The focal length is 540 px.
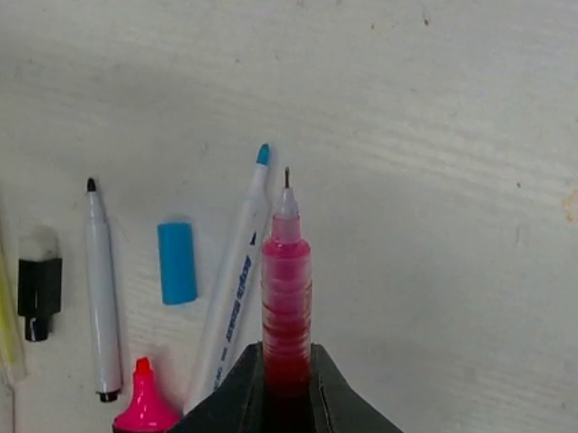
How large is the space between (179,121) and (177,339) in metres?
0.08

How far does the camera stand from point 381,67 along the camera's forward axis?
0.19 meters

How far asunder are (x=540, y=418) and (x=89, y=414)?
17.5cm

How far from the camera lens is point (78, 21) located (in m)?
0.21

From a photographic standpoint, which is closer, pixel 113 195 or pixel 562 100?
pixel 562 100

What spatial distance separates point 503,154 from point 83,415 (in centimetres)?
19.1

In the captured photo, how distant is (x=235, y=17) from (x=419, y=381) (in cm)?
14.7

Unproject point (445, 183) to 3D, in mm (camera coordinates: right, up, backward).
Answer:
(54, 11, -187)

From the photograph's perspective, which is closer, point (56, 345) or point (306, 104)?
point (306, 104)

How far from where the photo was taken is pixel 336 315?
19.5 cm

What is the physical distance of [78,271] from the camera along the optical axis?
213mm

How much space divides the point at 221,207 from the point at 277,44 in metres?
0.06

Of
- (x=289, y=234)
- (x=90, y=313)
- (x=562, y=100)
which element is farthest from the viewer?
(x=90, y=313)

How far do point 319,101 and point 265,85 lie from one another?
0.068 ft

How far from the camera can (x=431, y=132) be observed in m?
0.19

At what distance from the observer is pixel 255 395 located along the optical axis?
0.326ft

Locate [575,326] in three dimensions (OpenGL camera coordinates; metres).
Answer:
(0.099, -0.038, -0.181)

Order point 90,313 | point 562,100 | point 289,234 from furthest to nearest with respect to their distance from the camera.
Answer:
point 90,313
point 562,100
point 289,234

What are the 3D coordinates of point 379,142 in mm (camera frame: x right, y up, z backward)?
(32, 26, -191)

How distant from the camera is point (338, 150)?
0.19 m

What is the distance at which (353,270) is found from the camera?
19.4cm

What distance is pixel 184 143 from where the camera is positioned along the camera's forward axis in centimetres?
20.3

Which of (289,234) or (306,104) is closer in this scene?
(289,234)
